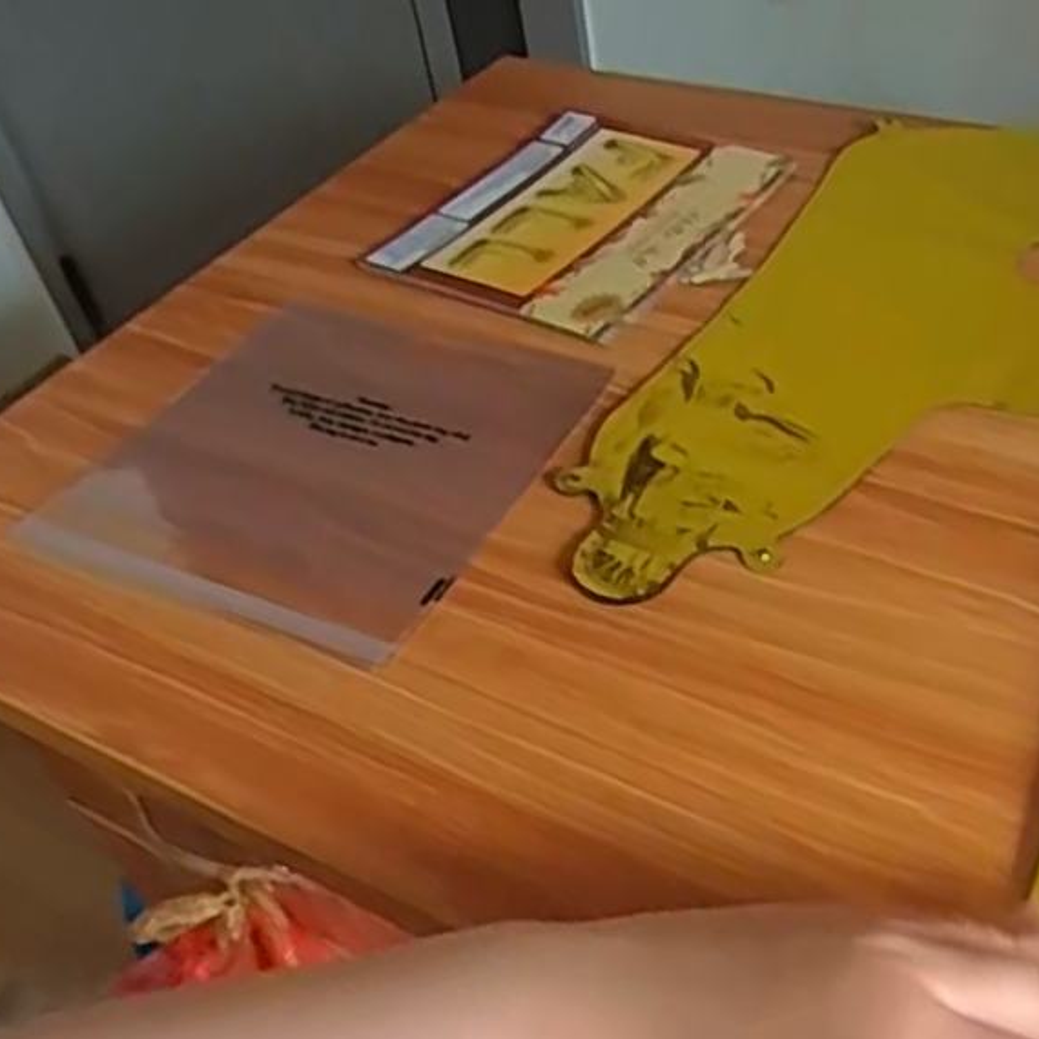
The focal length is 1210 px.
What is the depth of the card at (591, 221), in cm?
66.5
